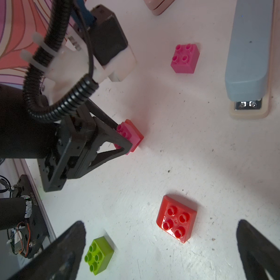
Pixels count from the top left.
(1) How wide is the loose pink brick at (185,58), so I know how far to open the claw (cm)?
Solution: 3.6
(2) What is the depth value of the loose pink brick at (185,58) (cm)?
Solution: 23.0
(3) Roughly how far is the loose pink brick at (185,58) from the reference brick at (138,135) in the actual scene (cm)?
Solution: 12.8
